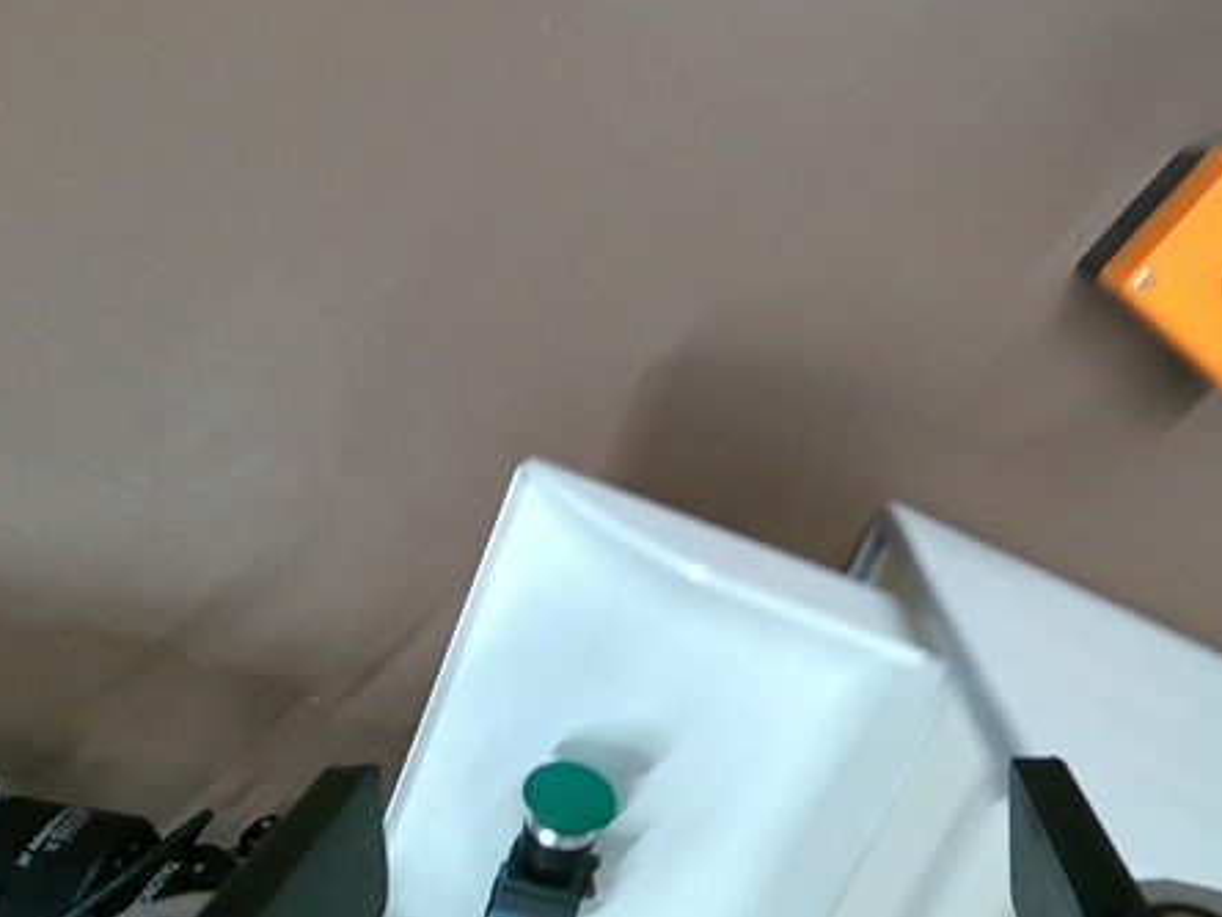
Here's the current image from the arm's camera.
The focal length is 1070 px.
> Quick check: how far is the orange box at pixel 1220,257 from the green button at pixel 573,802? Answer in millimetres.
333 mm or so.
